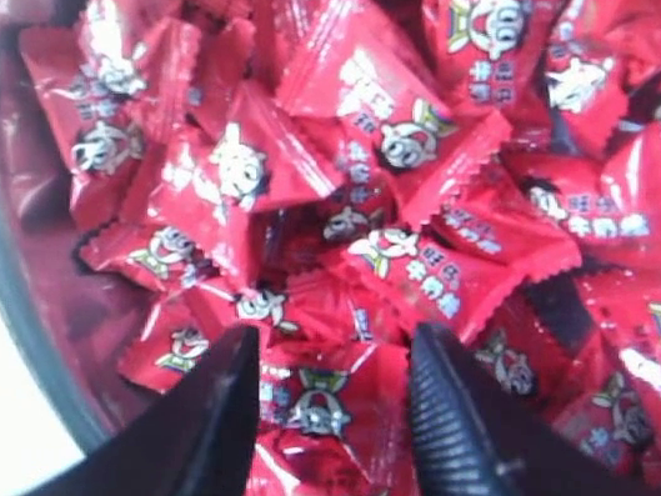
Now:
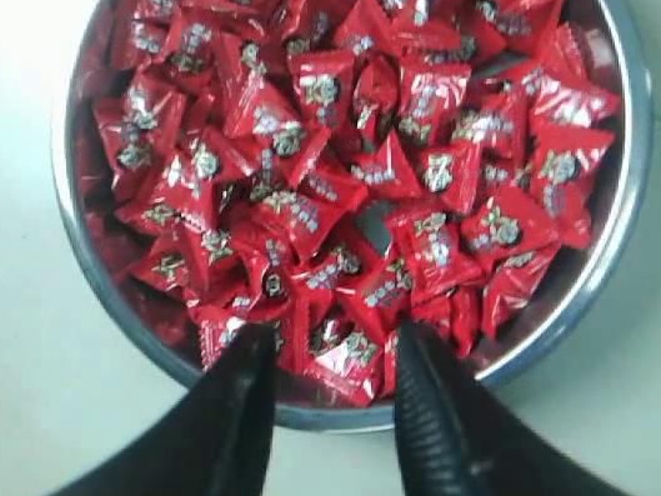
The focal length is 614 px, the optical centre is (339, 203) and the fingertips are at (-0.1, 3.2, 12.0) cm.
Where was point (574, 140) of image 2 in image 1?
out of view
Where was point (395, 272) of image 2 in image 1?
[610, 409]
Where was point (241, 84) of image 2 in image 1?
[314, 2]
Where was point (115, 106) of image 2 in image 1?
[64, 44]
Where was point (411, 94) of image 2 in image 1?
out of view
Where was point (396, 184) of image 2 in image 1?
[646, 243]
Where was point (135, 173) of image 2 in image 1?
[113, 175]
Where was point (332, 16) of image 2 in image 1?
out of view
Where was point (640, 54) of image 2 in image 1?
out of view
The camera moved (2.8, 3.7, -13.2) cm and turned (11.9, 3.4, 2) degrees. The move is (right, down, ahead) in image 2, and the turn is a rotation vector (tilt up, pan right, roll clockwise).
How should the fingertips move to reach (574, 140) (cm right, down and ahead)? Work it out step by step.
In image 1: out of view, so can't triangulate
Depth by eye ≈ 21.8 cm
Right of the camera = (x - centre x) · depth / focal length = (574 - 339) · 21.8 / 614 = 8.3 cm
Down from the camera = (y - centre y) · depth / focal length = (140 - 203) · 21.8 / 614 = -2.2 cm
From the fingertips = (right, down, depth) - fingertips = (8.3, -2.2, 21.8) - (-0.1, 3.2, 12.0) = (8.4, -5.4, 9.8) cm
Between the fingers? no
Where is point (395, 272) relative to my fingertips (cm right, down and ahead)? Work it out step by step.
In image 1: (610, 409)
Lens distortion: small
With the camera's turn undone = (610, 409) rotated by (-11.9, -3.4, -2) degrees = (601, 546)
Parallax in y = 546 - 272 = 274 px
Pixels from centre = 546 - 203 = 343 px
Depth = (focal length · move down - pixels from centre · move ahead) / parallax = (614 · 3.7 - 343 · (-13.2)) / 274 = (2271.8 - (-4527.6)) / 274 = 6799.4 / 274 = 24.8 cm
Right of the camera = (x - centre x) · depth / focal length = (395 - 339) · 24.8 / 614 = 2.3 cm
Down from the camera = (y - centre y) · depth / focal length = (272 - 203) · 24.8 / 614 = 2.8 cm
From the fingertips = (right, down, depth) - fingertips = (2.3, 2.8, 24.8) - (-0.1, 3.2, 12.0) = (2.4, -0.4, 12.8) cm
Between the fingers? no
